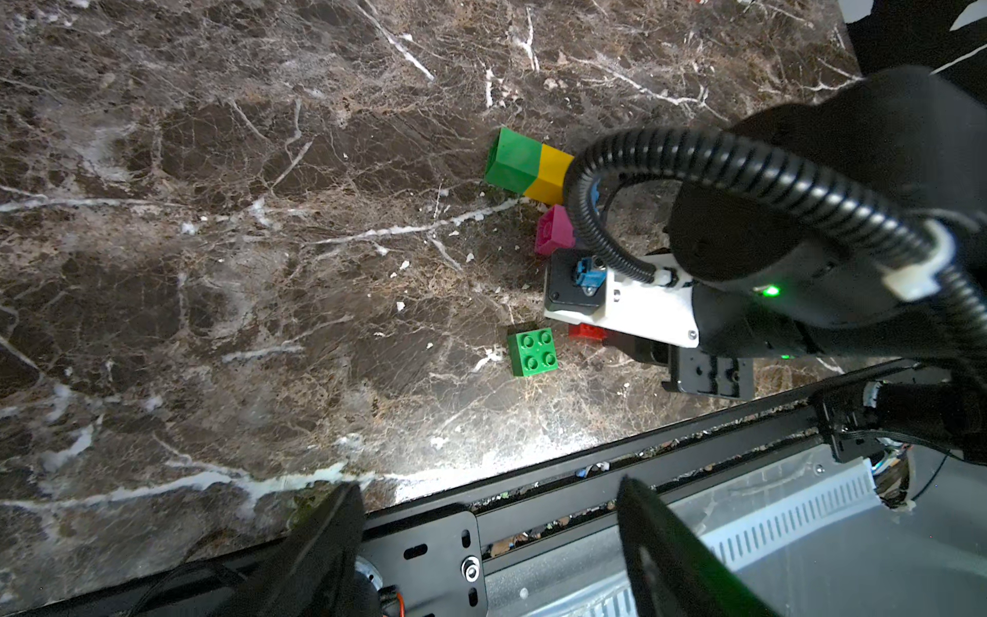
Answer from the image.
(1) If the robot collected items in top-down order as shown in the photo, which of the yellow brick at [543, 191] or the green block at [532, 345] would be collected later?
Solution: The green block
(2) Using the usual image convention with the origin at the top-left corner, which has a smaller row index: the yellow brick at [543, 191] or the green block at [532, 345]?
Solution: The yellow brick
